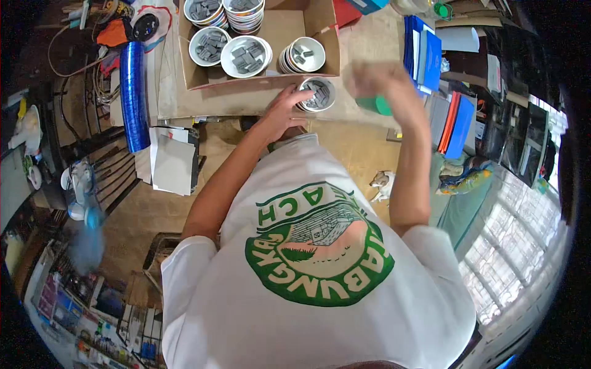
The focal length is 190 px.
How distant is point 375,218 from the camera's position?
0.276 metres

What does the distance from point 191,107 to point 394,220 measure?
598 mm

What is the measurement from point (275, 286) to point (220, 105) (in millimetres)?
482

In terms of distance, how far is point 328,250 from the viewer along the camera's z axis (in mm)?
233

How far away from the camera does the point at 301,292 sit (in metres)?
0.178

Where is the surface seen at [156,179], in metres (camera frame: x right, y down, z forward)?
(-0.696, 0.013, 0.876)

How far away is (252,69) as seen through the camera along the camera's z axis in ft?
1.047

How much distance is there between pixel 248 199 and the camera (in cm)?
33.3

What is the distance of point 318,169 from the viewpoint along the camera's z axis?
327 mm

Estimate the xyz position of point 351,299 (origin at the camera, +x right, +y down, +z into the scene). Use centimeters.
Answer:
(7.5, 13.4, 16.6)

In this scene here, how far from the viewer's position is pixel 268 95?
0.516 meters

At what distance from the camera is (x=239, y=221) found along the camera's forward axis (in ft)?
1.026

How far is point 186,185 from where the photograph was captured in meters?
0.946

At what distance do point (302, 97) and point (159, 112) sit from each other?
1.411 ft

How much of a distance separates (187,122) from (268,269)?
758mm

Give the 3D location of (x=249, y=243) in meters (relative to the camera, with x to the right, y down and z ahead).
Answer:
(-0.047, 0.093, 0.253)
